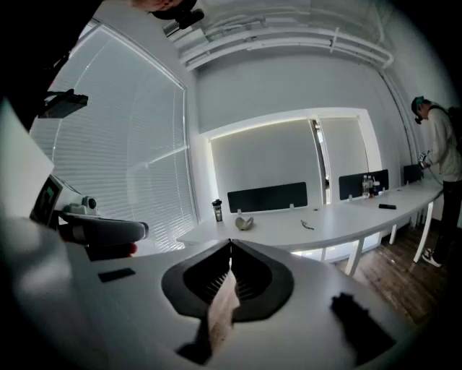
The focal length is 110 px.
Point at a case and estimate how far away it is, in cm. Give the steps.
Position in the image: (245, 224)
Opposite edges: (236, 222), (253, 224)
Apparent size = sqrt((253 - 236)^2 + (224 - 222)^2) = 17 px
Physical size ≈ 12.9 cm
Distance = focal length * physical size / apparent size = 110 * 12.9 / 17 = 83.5 cm
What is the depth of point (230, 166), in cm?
136.6
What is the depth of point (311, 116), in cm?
103.2
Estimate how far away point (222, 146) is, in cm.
138.6
